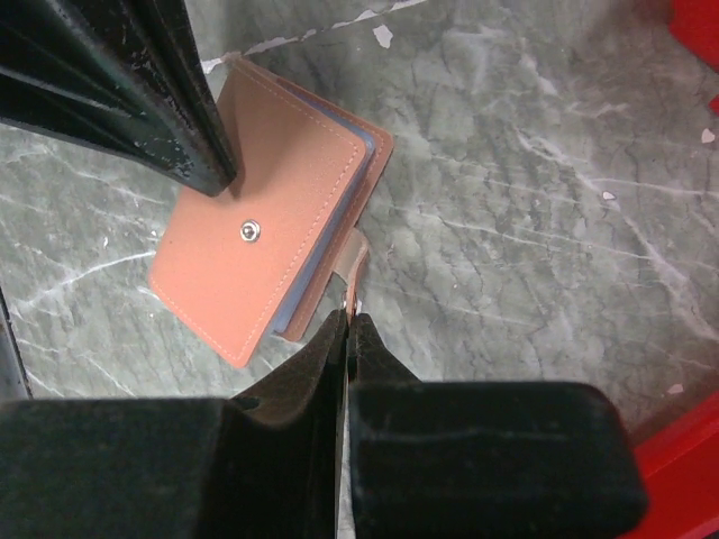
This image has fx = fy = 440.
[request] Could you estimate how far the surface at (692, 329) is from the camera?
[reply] Depth: 0.163 m.
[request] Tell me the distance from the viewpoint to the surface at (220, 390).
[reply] Its depth is about 0.231 m.
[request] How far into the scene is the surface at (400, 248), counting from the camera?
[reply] About 0.188 m from the camera.
